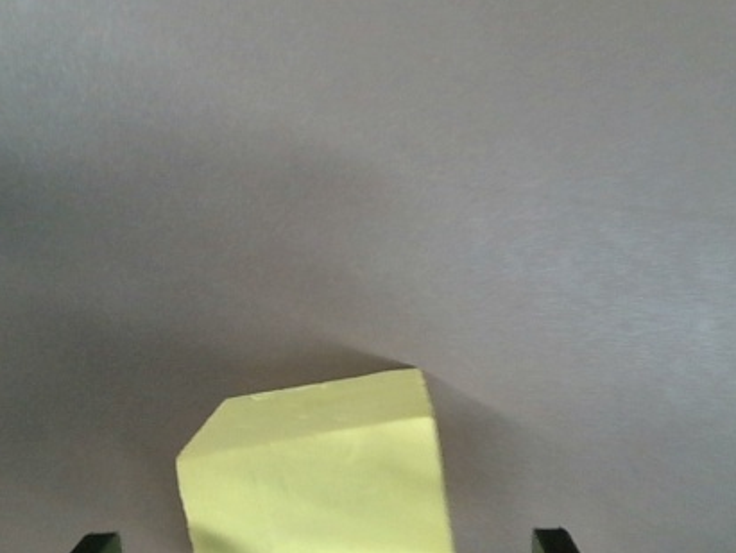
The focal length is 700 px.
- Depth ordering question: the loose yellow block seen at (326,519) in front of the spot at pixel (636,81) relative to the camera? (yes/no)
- yes
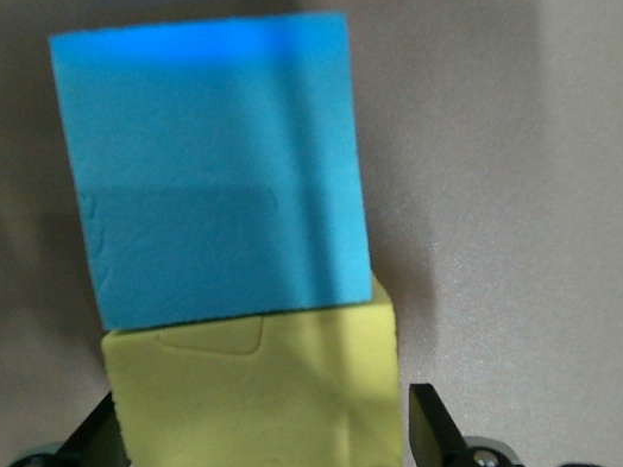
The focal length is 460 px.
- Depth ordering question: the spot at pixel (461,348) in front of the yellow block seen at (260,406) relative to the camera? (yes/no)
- no
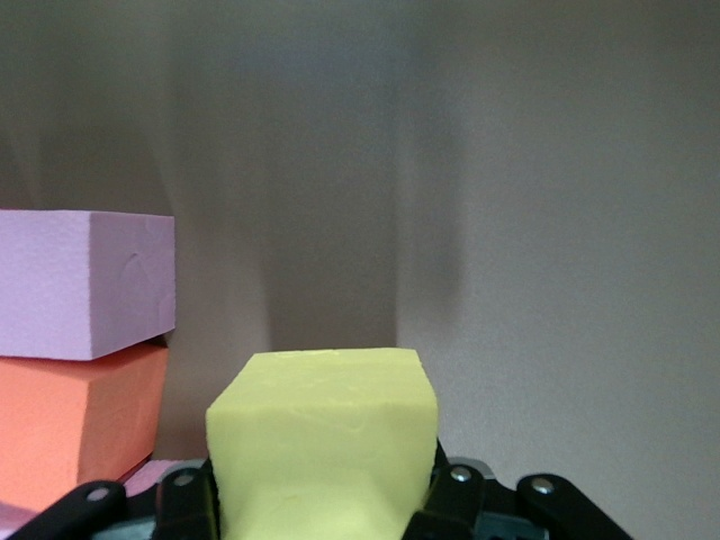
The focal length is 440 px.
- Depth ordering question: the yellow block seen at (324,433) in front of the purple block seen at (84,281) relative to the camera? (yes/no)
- yes
